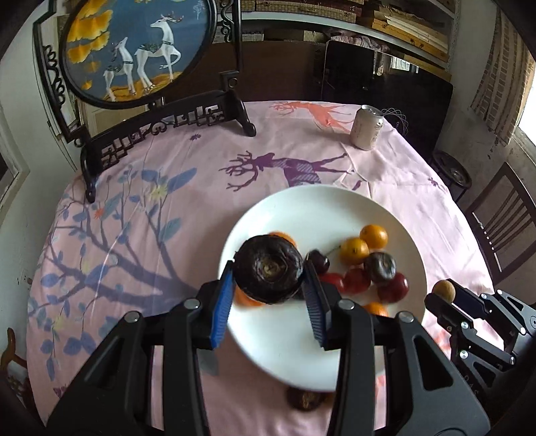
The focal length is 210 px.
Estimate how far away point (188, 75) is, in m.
0.321
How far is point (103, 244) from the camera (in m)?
0.249
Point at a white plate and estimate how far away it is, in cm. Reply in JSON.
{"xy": [301, 208], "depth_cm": 27.6}
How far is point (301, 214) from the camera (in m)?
0.274
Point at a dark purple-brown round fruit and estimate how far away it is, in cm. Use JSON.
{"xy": [268, 281], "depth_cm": 10.4}
